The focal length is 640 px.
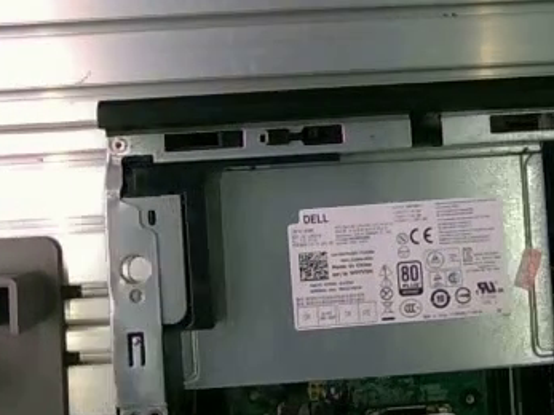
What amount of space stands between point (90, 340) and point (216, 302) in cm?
18.7

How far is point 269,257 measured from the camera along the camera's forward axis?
0.225 m

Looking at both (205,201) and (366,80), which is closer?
(205,201)

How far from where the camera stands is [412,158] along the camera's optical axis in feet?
0.738

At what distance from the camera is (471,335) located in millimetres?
228

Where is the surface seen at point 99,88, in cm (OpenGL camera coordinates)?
(-10.7, 7.2, -37.7)

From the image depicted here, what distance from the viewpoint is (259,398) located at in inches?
14.49

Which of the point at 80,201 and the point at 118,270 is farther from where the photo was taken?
the point at 80,201

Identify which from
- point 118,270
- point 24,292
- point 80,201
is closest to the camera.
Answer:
point 118,270

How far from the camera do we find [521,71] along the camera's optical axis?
1.269ft

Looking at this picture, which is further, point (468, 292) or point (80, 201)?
point (80, 201)

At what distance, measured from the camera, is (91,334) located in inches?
14.91

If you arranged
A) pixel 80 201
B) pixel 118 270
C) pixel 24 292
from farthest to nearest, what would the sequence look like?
pixel 80 201, pixel 24 292, pixel 118 270

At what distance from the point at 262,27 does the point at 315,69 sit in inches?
1.60

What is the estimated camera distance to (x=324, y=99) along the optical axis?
0.215 metres

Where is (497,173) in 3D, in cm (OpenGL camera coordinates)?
(7.9, 1.2, -22.7)

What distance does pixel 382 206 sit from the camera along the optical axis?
226 millimetres

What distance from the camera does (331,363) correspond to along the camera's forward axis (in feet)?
0.742

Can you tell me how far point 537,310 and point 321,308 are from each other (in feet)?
0.254

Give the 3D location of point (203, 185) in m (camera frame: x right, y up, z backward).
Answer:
(-0.025, 0.007, -0.216)

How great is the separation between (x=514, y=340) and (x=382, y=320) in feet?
0.159

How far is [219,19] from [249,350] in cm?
22.6

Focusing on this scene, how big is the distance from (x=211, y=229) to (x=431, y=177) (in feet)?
0.263
